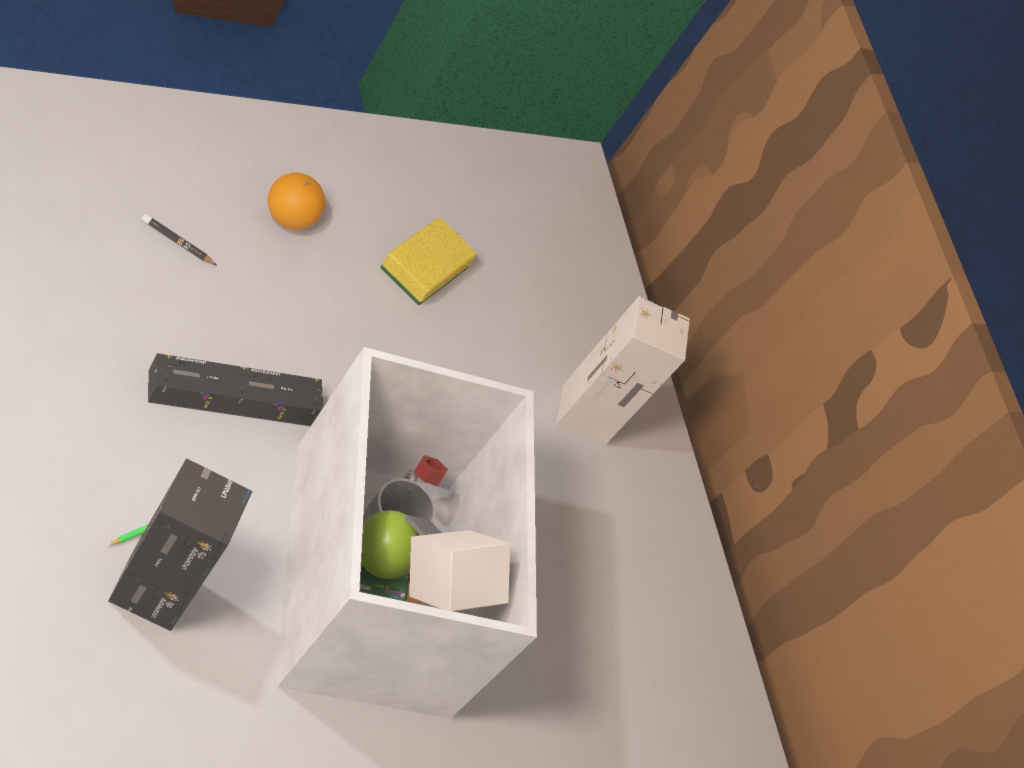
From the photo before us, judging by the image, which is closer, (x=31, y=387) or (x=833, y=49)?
(x=31, y=387)

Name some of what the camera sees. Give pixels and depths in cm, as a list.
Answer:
- nut [430, 470]: 192.6 cm

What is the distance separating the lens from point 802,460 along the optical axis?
6.951 ft

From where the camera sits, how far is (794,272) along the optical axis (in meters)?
2.15

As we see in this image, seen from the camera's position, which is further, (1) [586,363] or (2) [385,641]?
(1) [586,363]

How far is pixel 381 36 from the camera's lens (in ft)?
11.46

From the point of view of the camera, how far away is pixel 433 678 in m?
1.79

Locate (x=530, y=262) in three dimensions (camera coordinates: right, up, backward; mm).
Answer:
(25, 164, -2303)

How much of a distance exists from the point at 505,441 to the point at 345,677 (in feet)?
1.04

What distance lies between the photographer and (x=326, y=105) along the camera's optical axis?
332.3cm

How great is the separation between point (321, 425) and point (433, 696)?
32.4cm

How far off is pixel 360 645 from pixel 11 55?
173.9cm

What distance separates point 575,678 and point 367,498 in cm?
31.9

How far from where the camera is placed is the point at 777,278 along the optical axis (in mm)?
2180

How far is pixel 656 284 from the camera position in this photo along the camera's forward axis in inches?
95.68

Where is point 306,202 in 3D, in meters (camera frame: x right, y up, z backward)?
(-0.254, 0.224, -2.106)

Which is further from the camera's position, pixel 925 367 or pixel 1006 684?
pixel 925 367

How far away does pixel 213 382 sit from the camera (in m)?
1.93
